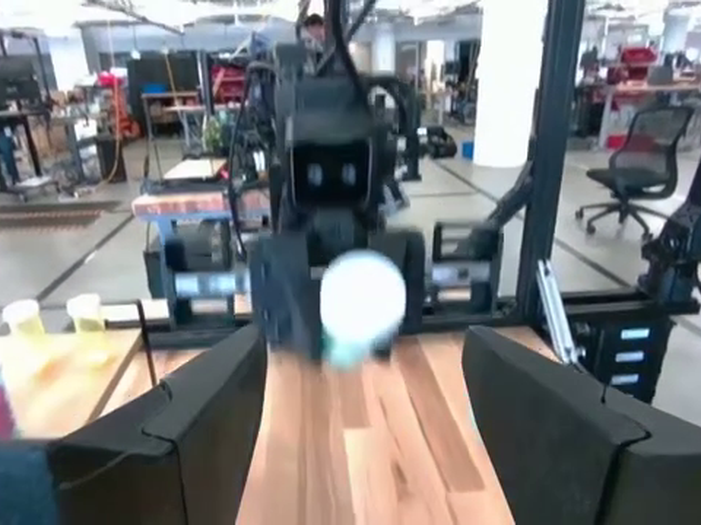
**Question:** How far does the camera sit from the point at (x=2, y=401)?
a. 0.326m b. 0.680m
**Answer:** a

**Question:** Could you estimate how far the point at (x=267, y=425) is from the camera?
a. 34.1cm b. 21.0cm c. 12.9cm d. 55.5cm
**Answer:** d

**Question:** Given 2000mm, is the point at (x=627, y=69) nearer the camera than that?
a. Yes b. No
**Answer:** b

